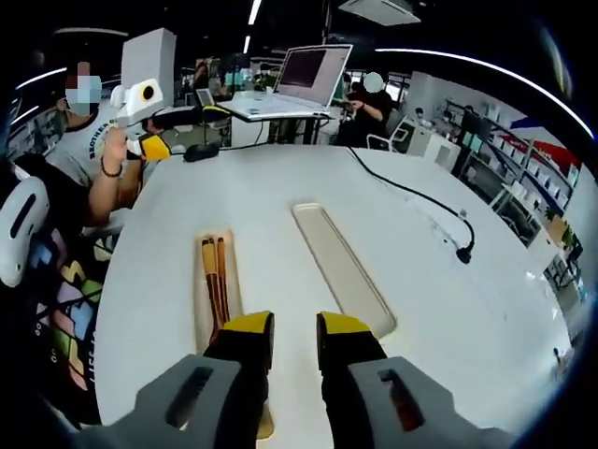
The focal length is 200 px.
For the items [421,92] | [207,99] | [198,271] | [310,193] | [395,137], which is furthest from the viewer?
[421,92]

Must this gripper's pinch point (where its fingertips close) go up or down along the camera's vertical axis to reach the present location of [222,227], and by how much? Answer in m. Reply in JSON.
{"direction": "up", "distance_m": 0.049}

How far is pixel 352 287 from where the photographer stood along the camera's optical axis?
226 mm

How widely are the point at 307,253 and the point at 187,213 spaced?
0.206 m

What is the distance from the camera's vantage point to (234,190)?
361 mm

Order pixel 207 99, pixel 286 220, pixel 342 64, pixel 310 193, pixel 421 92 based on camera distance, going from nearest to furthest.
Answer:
pixel 286 220, pixel 310 193, pixel 342 64, pixel 207 99, pixel 421 92

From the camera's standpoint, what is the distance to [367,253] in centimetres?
27.3

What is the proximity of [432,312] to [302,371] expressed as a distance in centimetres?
18.5

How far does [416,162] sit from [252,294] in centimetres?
84.1

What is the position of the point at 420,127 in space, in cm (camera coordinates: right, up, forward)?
(206.7, 159.2, 252.0)

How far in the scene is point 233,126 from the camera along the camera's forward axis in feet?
5.772

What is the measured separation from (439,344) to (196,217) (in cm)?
39.6

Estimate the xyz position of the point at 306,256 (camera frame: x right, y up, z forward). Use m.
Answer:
(0.014, -0.044, 0.257)

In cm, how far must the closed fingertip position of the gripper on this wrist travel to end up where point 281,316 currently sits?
7.9

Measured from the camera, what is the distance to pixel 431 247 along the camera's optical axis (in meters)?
0.300

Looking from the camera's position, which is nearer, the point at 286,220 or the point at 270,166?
the point at 286,220

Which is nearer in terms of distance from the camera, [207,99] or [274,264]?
[274,264]

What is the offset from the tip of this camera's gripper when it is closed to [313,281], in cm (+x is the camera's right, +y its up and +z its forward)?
(0.9, -1.4, 10.2)

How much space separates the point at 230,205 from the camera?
32.3cm

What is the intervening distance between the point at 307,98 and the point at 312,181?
34.3cm

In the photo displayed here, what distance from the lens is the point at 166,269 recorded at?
20.6 centimetres

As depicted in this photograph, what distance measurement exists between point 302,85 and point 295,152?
267 mm

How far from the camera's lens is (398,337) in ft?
0.575

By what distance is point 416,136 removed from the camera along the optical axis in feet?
8.605

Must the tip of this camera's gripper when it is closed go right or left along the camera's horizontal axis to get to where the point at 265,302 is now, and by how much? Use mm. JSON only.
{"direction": "left", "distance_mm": 45}

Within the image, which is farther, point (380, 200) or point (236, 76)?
point (236, 76)

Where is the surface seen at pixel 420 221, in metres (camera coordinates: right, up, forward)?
(0.262, 0.005, 0.361)
